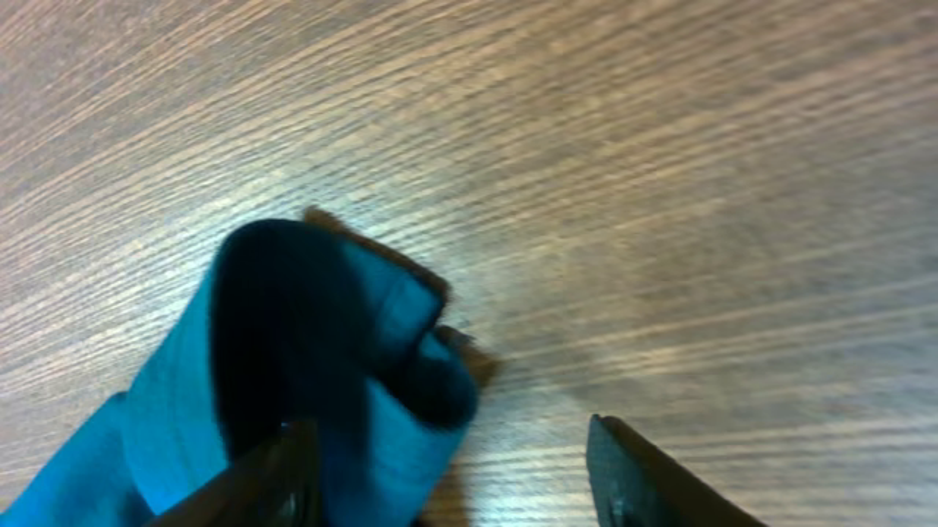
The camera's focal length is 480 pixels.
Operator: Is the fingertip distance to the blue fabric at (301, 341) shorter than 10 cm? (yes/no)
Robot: yes
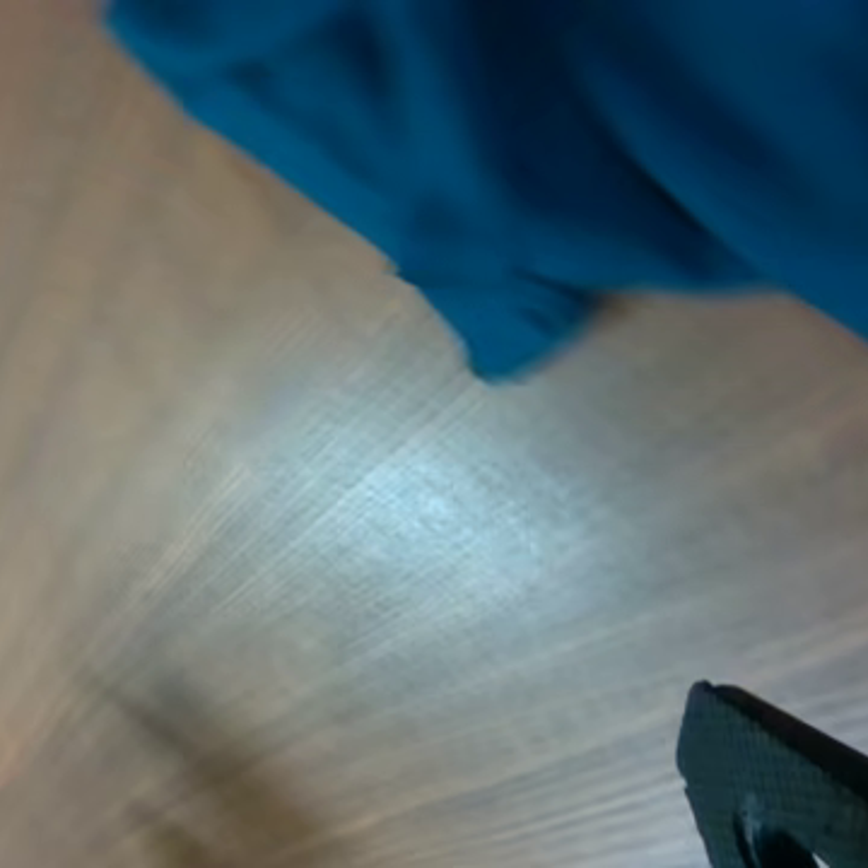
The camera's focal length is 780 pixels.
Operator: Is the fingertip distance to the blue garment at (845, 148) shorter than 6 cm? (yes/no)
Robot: no
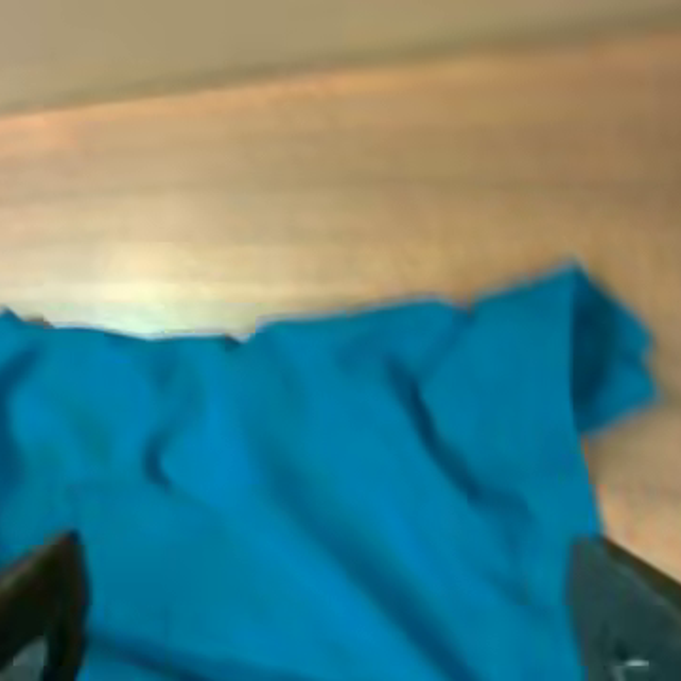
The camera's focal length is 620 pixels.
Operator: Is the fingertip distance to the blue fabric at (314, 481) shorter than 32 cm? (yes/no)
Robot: yes
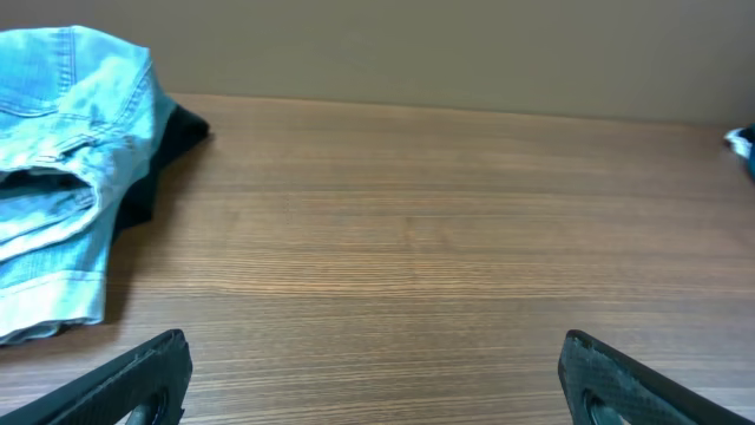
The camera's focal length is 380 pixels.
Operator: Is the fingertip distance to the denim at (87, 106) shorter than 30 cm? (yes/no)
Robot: no
